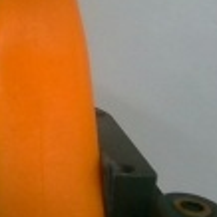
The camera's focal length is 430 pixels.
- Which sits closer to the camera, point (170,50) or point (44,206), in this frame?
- point (44,206)
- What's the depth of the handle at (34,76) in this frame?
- 0.087 m
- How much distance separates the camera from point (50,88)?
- 0.087 m
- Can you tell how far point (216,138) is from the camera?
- 0.178 m
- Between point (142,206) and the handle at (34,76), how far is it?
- 0.032 m
